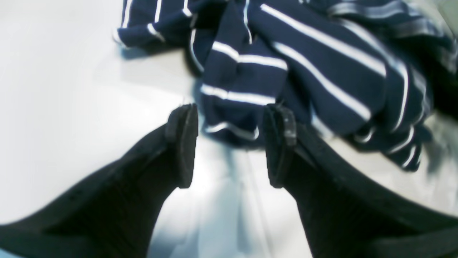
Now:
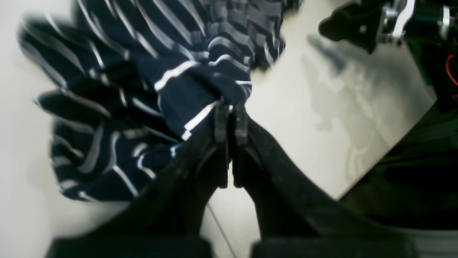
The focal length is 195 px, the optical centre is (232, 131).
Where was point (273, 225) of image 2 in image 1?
on the gripper
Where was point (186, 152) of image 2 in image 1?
on the gripper
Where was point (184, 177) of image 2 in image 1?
on the gripper
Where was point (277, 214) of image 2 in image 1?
on the gripper
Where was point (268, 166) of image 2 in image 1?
on the gripper
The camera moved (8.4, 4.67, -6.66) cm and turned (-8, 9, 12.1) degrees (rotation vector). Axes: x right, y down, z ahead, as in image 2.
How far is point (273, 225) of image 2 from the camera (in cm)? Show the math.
Same point in image 1: it moves with the camera, so can't triangulate
Depth by eye ≈ 6.9 cm
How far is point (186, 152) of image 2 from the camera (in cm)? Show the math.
Same point in image 1: it moves with the camera, so can't triangulate
Depth by eye ≈ 7.9 cm
